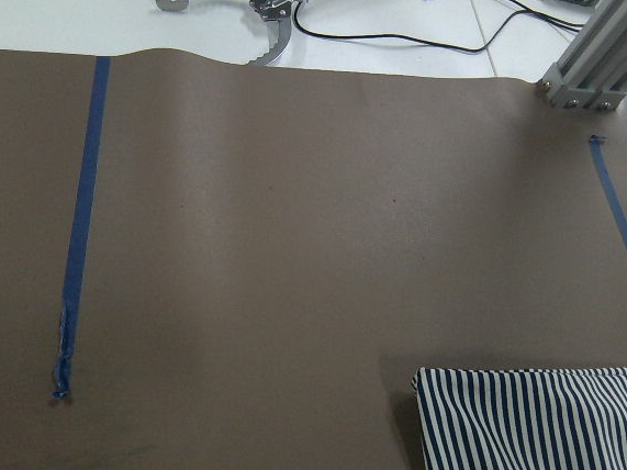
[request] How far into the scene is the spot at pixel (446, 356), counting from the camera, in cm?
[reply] 32.4
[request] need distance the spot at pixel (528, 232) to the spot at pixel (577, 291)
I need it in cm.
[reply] 5.4
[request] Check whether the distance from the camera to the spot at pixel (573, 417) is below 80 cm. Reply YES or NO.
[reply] YES
